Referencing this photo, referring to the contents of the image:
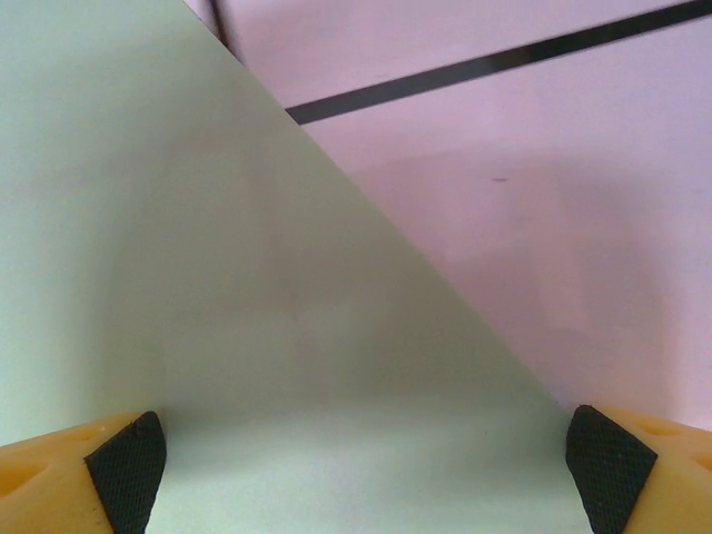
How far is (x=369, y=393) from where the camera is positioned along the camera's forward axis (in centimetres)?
9.5

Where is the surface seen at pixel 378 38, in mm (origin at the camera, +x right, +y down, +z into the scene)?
(5, -47, 87)

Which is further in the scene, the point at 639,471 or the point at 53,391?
the point at 53,391

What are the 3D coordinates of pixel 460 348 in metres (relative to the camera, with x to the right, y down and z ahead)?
(0.022, 0.016, 0.093)

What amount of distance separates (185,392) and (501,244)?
0.07 meters

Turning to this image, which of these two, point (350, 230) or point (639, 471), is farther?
point (350, 230)

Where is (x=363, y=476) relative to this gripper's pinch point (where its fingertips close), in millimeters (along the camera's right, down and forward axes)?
(0, 11, 4)

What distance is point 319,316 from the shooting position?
0.09 m

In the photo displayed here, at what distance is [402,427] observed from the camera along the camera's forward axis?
0.312 feet

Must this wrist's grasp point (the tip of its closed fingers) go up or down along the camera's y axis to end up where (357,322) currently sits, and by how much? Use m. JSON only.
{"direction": "up", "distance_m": 0.024}

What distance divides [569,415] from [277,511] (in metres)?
0.07

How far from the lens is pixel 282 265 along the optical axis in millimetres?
92

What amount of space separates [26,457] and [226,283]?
0.146ft

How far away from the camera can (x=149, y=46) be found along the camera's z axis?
3.50 inches

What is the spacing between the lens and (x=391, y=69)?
0.288 ft

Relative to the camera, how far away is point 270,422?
0.10m

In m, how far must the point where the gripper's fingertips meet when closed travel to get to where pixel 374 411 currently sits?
0.005

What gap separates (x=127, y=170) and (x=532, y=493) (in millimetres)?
111

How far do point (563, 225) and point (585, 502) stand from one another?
5.6cm

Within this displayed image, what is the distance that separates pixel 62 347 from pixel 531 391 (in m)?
0.10

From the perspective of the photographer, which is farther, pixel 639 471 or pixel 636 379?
pixel 636 379

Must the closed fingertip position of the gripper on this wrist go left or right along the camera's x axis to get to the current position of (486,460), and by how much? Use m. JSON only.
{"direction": "right", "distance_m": 0.027}

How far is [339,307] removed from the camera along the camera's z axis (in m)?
0.09

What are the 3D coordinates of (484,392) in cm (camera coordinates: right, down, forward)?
(2.8, 2.6, 9.4)

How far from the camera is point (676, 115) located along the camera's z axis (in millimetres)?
87
